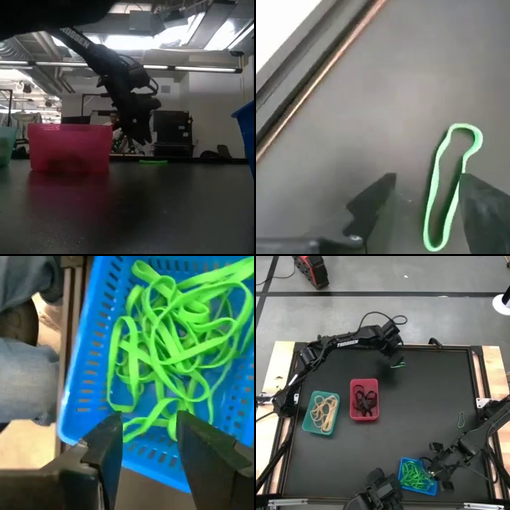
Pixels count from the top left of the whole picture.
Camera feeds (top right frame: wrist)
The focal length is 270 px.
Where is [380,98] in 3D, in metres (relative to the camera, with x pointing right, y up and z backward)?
(-0.001, 0.017, -0.166)

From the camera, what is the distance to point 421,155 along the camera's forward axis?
0.532ft

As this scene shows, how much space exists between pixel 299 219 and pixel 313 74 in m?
0.08

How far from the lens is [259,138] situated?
15.2cm

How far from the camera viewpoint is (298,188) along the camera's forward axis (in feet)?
0.50

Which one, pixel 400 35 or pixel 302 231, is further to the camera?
pixel 400 35

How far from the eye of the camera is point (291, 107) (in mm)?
159

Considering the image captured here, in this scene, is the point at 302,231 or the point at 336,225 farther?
the point at 302,231

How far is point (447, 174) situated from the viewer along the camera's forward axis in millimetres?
162

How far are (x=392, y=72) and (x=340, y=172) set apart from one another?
68 mm

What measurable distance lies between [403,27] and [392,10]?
0.01 metres

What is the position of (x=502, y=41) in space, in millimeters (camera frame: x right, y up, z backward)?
(82, 59, -182)

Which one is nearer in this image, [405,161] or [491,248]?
[491,248]

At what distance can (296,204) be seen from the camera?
0.15 m

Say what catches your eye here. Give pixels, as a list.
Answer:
- green rubber band [449, 185]

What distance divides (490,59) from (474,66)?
13 mm

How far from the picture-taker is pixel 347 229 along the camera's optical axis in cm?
6.1

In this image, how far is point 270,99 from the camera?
0.14 metres
